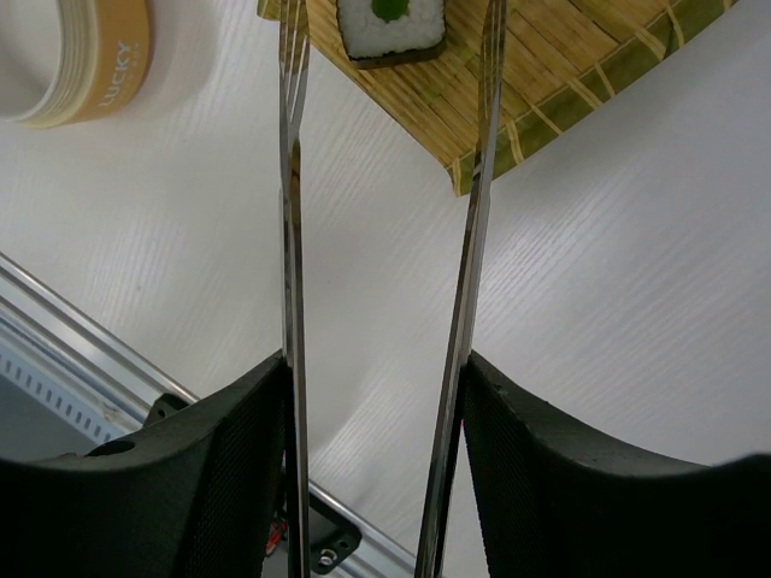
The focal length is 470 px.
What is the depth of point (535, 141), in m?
0.193
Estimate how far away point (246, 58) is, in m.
0.247
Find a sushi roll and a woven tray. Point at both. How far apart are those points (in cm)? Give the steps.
Sushi roll: at (387, 33), depth ~ 18.2 cm
Woven tray: at (574, 51), depth ~ 18.4 cm
Difference across the image ~ 7.4 cm
Depth difference = 18.4 - 18.2 = 0.2 cm
Distance = sqrt(difference across the image**2 + depth difference**2) = sqrt(7.4**2 + 0.2**2) = 7.4 cm
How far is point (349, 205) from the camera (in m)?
0.266
